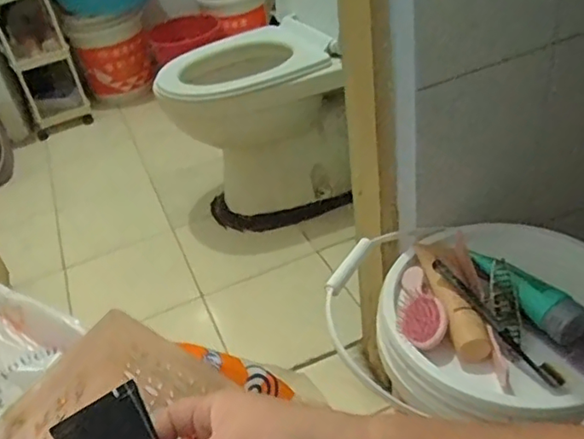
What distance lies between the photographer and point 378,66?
0.679 m

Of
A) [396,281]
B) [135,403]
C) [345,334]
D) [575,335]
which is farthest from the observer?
[345,334]

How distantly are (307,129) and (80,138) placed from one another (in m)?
1.002

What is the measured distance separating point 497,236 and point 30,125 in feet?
6.465

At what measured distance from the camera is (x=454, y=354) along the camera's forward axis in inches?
24.78

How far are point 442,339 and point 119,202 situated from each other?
4.443 feet

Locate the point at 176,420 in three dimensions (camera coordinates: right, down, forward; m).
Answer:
(-0.071, 0.124, 0.346)

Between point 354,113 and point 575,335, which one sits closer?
point 575,335

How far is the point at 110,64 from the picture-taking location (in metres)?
2.369

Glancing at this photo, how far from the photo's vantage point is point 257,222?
1.583 m

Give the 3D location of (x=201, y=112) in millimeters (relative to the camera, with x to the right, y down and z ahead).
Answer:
(-231, -273, 1438)

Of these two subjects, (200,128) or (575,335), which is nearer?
(575,335)

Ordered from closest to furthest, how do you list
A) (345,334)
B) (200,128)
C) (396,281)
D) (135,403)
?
1. (135,403)
2. (396,281)
3. (345,334)
4. (200,128)

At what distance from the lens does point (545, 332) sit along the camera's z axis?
63.8cm

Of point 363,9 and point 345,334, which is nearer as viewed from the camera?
point 363,9

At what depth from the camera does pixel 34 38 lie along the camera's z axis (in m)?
2.083

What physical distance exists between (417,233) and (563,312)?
0.734 ft

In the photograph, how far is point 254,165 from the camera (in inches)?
60.33

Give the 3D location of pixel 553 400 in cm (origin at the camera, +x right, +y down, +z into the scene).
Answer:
(26.2, 18.1, 57.7)

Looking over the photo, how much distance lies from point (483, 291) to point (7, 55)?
6.569 ft

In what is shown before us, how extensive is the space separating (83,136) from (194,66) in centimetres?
87.7

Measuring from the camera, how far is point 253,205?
61.87 inches

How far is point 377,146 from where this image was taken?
2.474 feet
